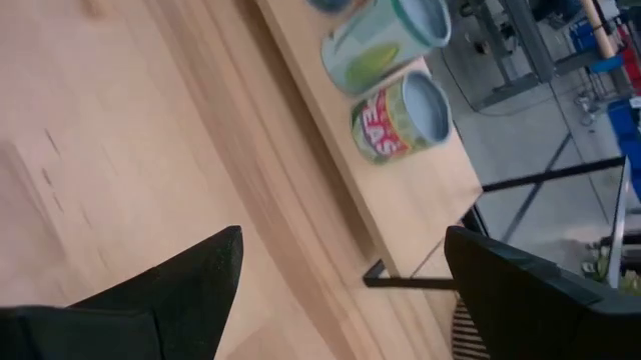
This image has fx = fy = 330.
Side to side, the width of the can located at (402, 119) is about 5.7 centimetres.
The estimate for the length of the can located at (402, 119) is 8.4 centimetres.
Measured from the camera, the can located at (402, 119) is 24.2 centimetres away.
